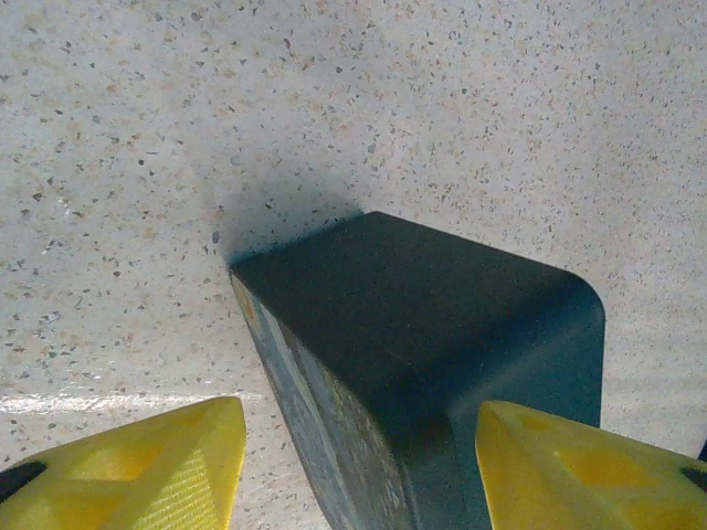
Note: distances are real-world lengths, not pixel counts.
Straight-line distance, the spot at pixel <235, 317> to the spot at pixel <245, 230>: 42 mm.
In the real scene, the spot at pixel <518, 237> and the spot at pixel <622, 81> are separated by 129 mm, point to point.
A straight line from the spot at pixel <597, 99> to the spot at pixel <181, 308> would be 282 mm long.
Of the spot at pixel <518, 237> and the spot at pixel <235, 317>, nearest the camera position is the spot at pixel <235, 317>.
Measured from the camera, the spot at pixel <622, 81> is 286 mm away.
